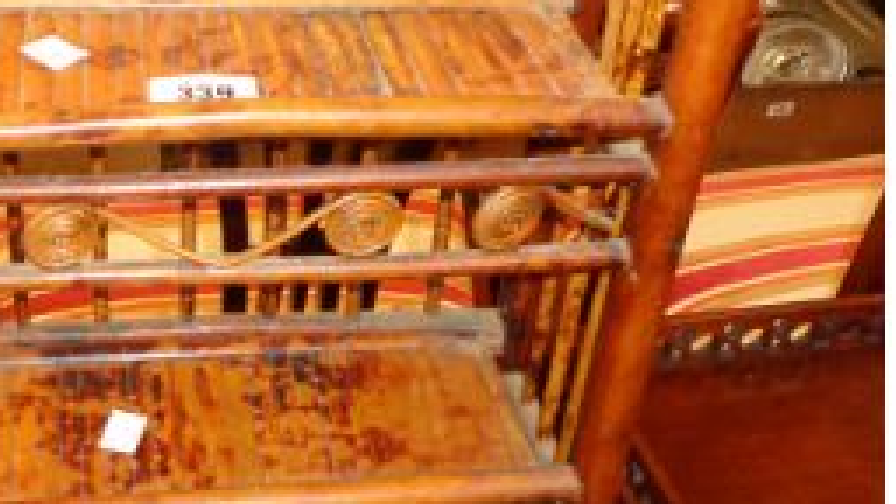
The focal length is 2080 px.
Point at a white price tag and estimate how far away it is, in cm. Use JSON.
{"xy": [201, 89], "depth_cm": 88.0}
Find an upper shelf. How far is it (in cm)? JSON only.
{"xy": [190, 36], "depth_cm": 93.3}
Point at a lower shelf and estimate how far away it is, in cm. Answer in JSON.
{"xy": [197, 435], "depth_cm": 100.7}
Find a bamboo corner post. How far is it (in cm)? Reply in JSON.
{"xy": [694, 124], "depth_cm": 87.0}
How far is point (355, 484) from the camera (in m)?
0.96
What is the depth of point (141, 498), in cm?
95.2
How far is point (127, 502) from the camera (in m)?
0.95
